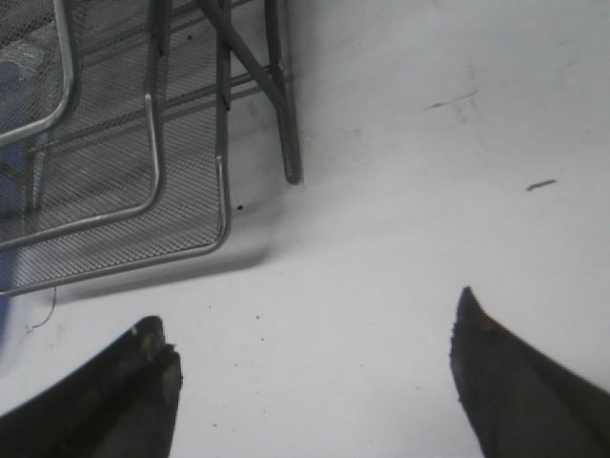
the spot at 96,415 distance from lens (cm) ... 7.7
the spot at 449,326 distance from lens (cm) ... 26.1
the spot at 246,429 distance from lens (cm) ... 29.3
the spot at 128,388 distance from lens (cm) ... 8.9
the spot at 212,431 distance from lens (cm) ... 30.3
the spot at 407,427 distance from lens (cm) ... 25.4
